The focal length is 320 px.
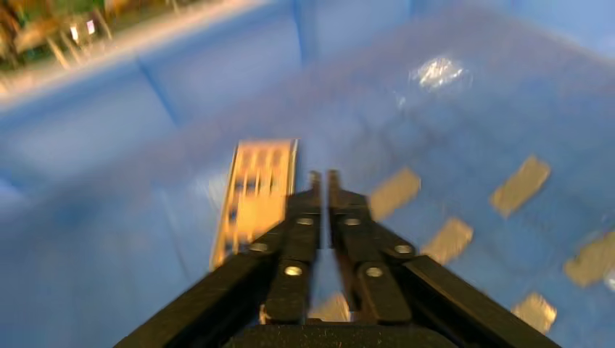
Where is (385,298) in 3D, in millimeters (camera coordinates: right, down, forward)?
(21, 32, 84)

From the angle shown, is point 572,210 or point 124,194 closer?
point 572,210

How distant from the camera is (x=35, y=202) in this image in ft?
0.818

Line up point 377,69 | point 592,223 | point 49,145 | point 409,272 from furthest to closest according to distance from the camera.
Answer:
point 377,69, point 49,145, point 592,223, point 409,272

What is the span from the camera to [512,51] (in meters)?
0.286

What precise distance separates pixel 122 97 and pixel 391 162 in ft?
0.680

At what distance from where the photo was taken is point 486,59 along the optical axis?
0.939 ft

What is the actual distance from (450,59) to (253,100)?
0.187 meters

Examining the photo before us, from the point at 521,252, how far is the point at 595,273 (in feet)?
0.116

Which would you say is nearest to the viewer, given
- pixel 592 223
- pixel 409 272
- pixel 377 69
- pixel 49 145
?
pixel 409 272

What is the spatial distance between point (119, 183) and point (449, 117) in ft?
0.895

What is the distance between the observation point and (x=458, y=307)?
8.1cm

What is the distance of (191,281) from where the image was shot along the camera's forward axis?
19.9 centimetres

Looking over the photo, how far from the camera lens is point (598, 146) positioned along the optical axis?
217 mm

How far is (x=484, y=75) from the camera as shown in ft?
0.901

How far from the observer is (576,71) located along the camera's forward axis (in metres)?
0.260

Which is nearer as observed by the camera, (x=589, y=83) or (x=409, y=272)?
(x=409, y=272)

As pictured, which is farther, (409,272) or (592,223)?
(592,223)

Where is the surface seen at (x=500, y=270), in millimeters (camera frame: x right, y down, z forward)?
(111, 53, 181)

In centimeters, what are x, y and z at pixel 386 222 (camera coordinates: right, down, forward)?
(5.1, 2.9, 20.6)

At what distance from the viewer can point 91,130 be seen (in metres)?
0.237

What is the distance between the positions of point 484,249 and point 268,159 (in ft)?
0.522

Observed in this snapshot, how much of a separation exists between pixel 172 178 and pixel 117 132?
56mm
